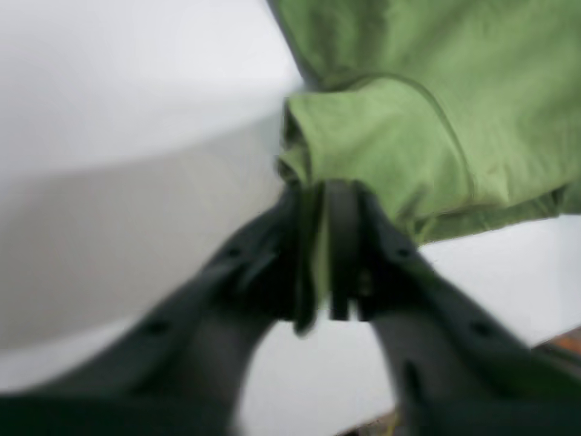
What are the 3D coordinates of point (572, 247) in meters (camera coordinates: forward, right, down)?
(0.272, 0.257, 0.027)

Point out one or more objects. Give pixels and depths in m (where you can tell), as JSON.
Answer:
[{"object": "white bench", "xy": [82, 151], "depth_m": 0.230}, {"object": "T-shirt", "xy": [475, 90]}]

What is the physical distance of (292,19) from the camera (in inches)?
9.29

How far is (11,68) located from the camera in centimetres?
22.7

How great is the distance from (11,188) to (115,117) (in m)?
0.076

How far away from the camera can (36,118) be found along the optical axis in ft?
0.746

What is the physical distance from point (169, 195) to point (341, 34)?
0.165 metres

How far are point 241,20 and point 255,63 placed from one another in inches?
1.29

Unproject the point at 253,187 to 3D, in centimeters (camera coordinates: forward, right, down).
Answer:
(24.2, -2.6, -2.2)

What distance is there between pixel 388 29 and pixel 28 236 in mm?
274

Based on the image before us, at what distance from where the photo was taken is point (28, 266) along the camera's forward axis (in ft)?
0.732

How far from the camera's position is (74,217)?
0.748 ft

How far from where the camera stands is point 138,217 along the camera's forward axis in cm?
23.3

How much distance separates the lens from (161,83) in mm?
237

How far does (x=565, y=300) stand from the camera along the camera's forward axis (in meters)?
0.270
